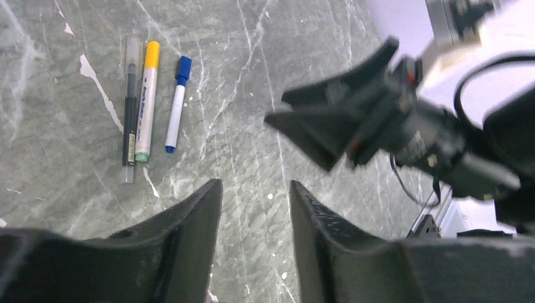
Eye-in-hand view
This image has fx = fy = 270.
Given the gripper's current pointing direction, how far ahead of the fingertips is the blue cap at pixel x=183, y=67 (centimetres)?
About 16.8 cm.
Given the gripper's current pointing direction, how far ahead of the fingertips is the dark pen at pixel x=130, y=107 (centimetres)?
About 10.8 cm.
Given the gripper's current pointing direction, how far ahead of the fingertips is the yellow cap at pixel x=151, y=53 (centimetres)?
About 16.6 cm.
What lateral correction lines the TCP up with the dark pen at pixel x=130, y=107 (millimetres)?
Estimate: 120 mm to the left.
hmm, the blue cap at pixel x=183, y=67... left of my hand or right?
Left for the blue cap at pixel x=183, y=67.
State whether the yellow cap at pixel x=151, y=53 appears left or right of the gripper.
From what I can see, left.
